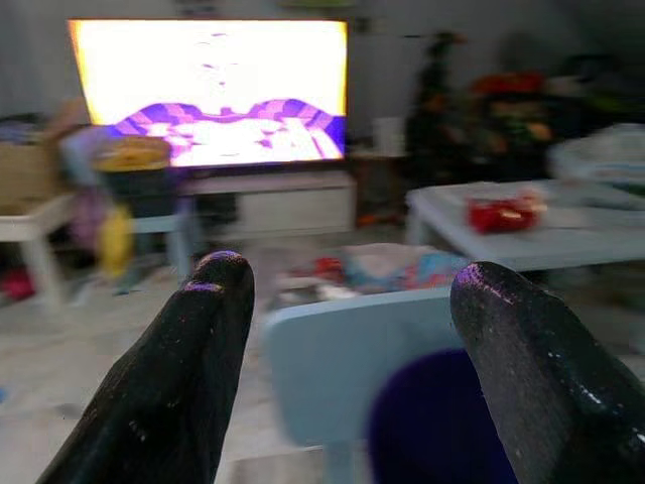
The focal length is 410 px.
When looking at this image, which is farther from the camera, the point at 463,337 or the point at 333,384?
the point at 333,384

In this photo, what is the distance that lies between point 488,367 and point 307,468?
1030mm

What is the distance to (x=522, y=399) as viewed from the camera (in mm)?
70

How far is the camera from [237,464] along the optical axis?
975 mm

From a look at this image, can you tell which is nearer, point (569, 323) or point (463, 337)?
point (569, 323)

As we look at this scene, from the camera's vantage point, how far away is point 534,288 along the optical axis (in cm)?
7.9

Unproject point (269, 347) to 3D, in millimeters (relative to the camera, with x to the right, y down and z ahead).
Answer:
(-68, 134, 497)

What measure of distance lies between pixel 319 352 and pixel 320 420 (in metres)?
0.101

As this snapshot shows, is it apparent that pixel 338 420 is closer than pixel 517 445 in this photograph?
No

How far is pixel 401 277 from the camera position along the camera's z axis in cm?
131.9

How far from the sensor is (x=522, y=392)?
0.070m

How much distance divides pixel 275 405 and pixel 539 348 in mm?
502

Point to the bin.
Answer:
(434, 429)

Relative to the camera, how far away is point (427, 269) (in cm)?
124.7

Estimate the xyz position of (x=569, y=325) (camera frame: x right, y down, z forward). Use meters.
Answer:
(0.041, 0.015, 0.067)

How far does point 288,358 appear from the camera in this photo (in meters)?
0.505

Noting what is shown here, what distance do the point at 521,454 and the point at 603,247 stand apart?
1.149m

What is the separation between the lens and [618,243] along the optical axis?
1.031m
